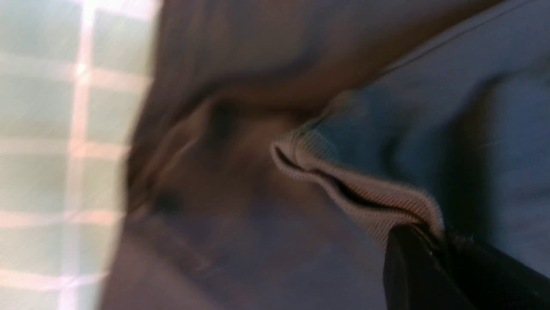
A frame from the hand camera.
Query: Given 11 centimeters, is the surface at 112,82 nearer the camera than that? Write 1 for yes and 0 for no.
Result: 0
Query: For this image, determine the depth of the surface at 430,69. (Unit: cm)
Result: 20 centimeters
Query: From this vantage point, how far off is the surface at 293,81 in cm?
Result: 20 centimeters
Query: Check whether the distance from the camera to the surface at 76,211 exceeds 40 centimeters. Write 1 for yes and 0 for no.
Result: 0
Query: In this picture, how far from the camera is the surface at 204,84 in cm?
Result: 20 centimeters
